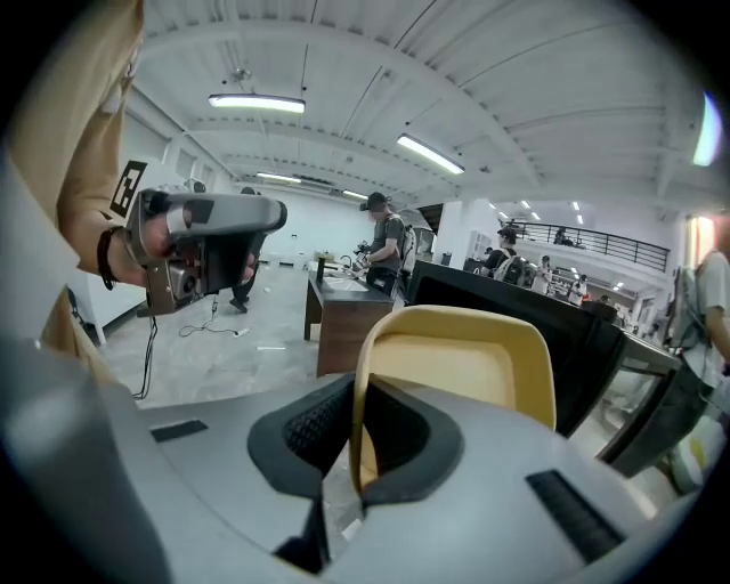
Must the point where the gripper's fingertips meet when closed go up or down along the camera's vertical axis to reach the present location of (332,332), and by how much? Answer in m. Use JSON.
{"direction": "down", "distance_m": 0.224}

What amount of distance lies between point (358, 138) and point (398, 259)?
2.524 m

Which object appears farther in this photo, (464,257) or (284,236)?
(284,236)

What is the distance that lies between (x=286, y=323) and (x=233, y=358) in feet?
2.878

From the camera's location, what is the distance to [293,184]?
4915 mm

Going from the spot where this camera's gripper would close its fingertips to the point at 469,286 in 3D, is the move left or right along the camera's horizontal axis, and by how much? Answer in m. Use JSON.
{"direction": "right", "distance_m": 0.213}

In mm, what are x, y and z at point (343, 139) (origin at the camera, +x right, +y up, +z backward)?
(-307, 2696, -2552)

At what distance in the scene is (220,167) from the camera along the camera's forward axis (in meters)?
3.358

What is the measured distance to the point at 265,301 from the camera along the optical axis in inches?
103.16

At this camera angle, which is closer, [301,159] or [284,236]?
[301,159]

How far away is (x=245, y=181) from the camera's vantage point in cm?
456.5

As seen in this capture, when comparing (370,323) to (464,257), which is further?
(464,257)

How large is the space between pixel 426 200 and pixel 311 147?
129.60 inches

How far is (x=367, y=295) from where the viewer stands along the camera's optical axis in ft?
3.786

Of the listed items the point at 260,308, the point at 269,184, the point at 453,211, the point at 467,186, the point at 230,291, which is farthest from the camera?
the point at 269,184

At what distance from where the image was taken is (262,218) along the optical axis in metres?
0.117

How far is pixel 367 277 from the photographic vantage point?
1795 mm

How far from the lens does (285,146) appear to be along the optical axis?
2.926 metres

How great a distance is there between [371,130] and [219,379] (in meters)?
3.668

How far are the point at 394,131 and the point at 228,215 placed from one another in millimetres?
3194

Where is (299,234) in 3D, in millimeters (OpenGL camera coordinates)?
(-2059, 1796, -5458)

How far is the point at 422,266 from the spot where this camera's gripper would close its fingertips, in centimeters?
34.6

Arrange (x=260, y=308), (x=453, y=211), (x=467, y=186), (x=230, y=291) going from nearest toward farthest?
(x=260, y=308) < (x=230, y=291) < (x=467, y=186) < (x=453, y=211)

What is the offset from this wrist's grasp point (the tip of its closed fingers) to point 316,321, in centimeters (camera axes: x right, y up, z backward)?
(-47.8, -31.0, -172.4)

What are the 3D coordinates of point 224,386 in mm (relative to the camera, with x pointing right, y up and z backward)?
(-1019, -733, -978)

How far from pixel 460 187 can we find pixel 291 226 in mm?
5070

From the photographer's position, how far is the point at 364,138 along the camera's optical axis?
2457 mm
